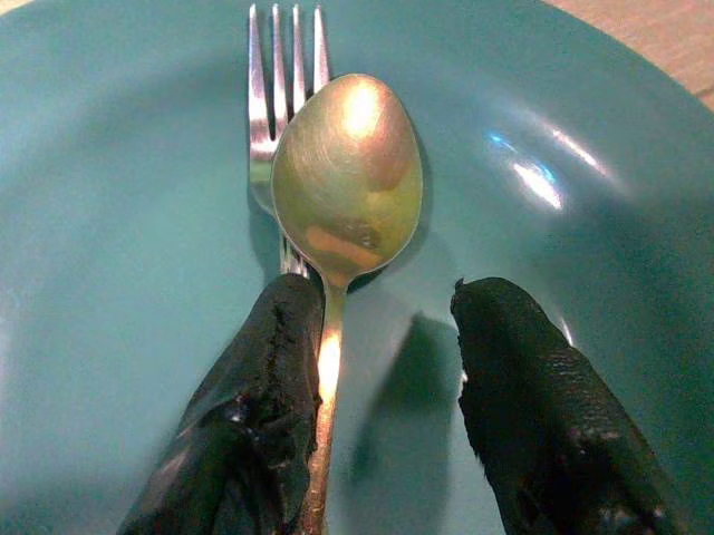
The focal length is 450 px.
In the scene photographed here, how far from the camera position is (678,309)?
107 mm

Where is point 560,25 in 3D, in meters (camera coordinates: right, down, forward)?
(0.056, -0.066, 0.124)

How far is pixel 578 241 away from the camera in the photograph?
11.9 cm

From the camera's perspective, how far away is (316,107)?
0.111m

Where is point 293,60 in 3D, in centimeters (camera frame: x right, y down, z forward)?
(-1.7, -5.4, 12.0)

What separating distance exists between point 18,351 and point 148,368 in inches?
1.03

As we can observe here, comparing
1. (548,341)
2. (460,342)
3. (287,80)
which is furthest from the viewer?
(287,80)

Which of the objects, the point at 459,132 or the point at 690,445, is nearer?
the point at 690,445

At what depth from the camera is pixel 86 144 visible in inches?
4.21

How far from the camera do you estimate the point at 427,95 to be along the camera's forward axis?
0.399 feet

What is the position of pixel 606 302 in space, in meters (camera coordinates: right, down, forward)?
(0.063, 0.010, 0.114)

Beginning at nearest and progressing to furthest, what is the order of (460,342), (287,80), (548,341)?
1. (548,341)
2. (460,342)
3. (287,80)

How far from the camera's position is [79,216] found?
0.106 m

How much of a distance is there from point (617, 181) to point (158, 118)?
0.386ft

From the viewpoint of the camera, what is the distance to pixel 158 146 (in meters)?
0.114

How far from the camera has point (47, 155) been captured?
0.339 ft

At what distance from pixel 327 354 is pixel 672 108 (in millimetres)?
112

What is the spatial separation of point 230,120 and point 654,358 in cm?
12.0

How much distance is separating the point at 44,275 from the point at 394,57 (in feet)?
0.328

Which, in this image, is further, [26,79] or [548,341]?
[26,79]

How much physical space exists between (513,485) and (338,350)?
0.153 feet

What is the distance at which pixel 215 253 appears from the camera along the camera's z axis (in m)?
0.111
